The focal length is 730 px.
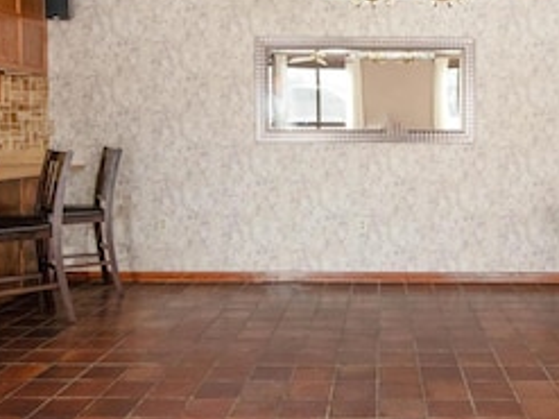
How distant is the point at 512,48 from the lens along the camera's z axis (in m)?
5.58

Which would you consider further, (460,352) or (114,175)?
(114,175)

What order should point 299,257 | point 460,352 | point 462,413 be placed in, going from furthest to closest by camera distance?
1. point 299,257
2. point 460,352
3. point 462,413

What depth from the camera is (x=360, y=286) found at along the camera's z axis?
5727 millimetres

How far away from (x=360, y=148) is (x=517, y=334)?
210cm

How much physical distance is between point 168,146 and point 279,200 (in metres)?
1.00

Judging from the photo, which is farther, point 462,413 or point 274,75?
point 274,75

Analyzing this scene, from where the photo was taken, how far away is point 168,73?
594cm

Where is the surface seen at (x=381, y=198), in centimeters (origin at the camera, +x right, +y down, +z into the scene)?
(83, -10, 582)

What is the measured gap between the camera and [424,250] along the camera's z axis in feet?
19.1

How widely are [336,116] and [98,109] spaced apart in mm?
1950

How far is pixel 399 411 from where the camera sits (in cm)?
316

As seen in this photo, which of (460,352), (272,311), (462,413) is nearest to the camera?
(462,413)

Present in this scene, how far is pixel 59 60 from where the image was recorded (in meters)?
6.09

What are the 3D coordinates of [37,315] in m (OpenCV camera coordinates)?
(-1.58, 0.69, 5.02)

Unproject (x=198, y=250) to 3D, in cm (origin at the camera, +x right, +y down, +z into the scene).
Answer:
(-65, 32, 605)

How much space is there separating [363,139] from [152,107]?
5.67 ft

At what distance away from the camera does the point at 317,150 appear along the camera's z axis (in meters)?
5.86

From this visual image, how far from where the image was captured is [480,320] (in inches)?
182

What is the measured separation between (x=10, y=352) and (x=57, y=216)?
0.95m

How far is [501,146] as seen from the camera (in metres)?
5.65

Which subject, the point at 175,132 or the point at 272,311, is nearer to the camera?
the point at 272,311

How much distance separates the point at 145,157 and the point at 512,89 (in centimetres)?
301
